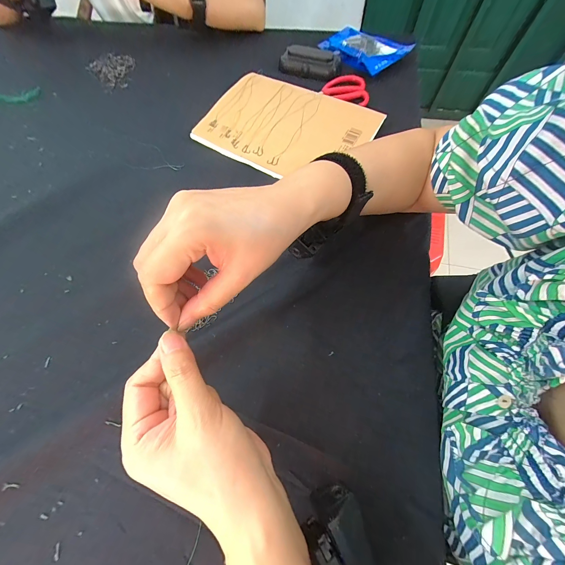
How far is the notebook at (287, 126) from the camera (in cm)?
40.4
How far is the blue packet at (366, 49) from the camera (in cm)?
47.0
